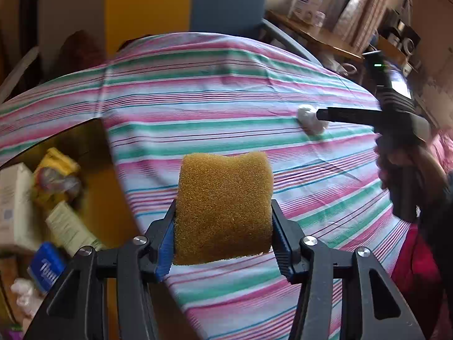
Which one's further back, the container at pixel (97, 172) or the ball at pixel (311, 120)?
The ball, by depth.
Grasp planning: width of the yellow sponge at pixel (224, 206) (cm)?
Around 5 cm, I'd say.
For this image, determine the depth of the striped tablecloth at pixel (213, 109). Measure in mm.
About 320 mm.
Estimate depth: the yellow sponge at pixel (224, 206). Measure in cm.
Maybe 9 cm.
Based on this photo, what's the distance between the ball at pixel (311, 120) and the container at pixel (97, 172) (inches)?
Roughly 14 in.
